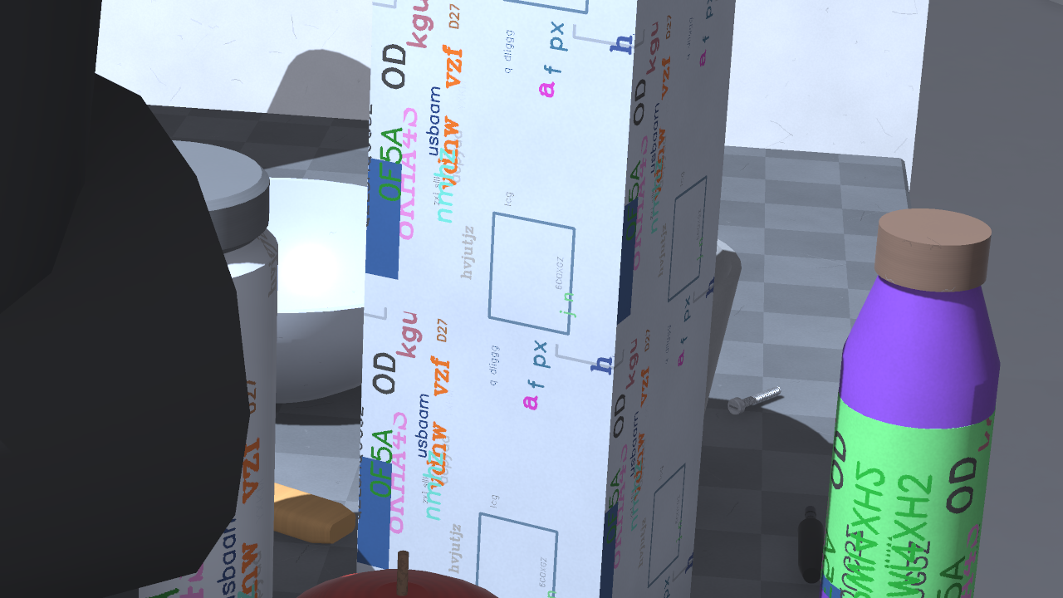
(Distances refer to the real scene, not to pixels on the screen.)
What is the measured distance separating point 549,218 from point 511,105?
0.030m

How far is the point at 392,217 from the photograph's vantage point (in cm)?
69.8

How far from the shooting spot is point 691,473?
2.484 ft

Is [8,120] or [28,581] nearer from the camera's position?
[8,120]

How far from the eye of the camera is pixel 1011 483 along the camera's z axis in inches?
111.65

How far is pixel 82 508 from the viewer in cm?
50.6

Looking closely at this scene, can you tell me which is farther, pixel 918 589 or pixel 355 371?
pixel 355 371

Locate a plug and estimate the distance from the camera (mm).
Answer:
[810,546], 805 mm

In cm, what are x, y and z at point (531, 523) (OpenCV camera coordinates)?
(0.0, 5.8, 70.9)

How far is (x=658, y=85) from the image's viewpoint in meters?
0.675

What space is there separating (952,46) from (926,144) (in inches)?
22.42

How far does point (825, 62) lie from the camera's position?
4.174 ft

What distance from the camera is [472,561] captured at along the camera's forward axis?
2.363 ft

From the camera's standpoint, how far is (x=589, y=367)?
68.7 centimetres

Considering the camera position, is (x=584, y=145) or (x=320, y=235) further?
(x=320, y=235)

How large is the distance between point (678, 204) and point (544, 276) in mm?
45

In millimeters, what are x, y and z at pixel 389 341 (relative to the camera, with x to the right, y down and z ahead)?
(-37, 11, 710)

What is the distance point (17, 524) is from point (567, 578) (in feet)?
0.779
